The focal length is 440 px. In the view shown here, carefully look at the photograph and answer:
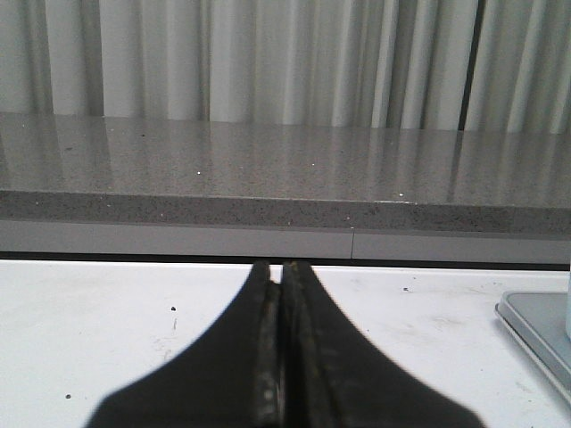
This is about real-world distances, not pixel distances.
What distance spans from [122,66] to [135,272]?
0.73 meters

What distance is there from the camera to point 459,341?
1.477ft

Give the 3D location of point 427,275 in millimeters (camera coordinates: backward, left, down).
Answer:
(-586, -189, 108)

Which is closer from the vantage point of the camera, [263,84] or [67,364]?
[67,364]

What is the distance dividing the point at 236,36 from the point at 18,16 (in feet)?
1.77

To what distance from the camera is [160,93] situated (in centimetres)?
116.1

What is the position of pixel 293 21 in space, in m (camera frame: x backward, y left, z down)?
(-1.083, -0.019, -0.425)

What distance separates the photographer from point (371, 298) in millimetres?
525

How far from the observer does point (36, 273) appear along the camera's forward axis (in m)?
0.55

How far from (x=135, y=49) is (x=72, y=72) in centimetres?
16.9

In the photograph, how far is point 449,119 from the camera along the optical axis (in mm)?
1185

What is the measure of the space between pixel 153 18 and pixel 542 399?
1107 millimetres

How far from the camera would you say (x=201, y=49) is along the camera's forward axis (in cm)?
115.6

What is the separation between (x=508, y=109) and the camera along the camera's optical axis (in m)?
1.19

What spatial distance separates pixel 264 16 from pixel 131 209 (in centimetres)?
73.9

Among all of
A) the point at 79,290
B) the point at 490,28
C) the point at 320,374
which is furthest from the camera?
the point at 490,28

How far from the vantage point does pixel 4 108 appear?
3.742ft

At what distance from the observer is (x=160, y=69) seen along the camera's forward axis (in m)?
1.14

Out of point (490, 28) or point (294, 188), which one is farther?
point (490, 28)

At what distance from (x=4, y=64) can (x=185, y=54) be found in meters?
0.45

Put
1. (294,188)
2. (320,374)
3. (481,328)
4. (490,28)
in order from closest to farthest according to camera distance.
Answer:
(320,374)
(481,328)
(294,188)
(490,28)

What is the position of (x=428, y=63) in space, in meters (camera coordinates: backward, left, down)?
(-1.153, -0.373, -0.342)
